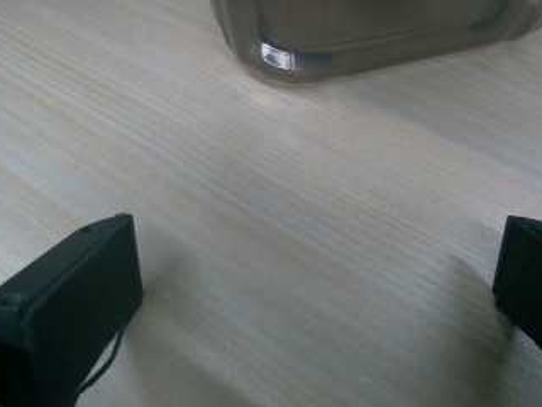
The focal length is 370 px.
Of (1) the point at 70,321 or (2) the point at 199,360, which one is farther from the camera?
(2) the point at 199,360

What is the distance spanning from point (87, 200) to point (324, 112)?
79 millimetres

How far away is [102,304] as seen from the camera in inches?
2.78

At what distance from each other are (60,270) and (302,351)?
0.187 ft

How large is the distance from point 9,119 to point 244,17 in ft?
0.283

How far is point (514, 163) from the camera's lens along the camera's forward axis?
4.42 inches

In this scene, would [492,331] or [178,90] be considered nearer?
[492,331]

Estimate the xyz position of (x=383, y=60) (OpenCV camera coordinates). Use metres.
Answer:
(0.041, -0.052, 0.132)

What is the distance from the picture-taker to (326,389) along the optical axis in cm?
8.6

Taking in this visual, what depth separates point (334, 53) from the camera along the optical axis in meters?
0.133

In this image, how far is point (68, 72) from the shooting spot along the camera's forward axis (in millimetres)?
136

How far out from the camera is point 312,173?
11.3 centimetres

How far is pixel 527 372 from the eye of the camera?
0.086 m

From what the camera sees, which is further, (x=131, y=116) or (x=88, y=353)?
(x=131, y=116)

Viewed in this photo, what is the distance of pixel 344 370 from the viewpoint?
88 millimetres

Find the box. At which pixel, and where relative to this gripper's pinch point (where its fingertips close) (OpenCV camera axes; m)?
[332, 51], offset (0.010, -0.062, 0.021)

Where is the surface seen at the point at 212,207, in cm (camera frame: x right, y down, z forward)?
(-1.7, 0.1, 10.9)

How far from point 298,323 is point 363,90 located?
3.22 inches
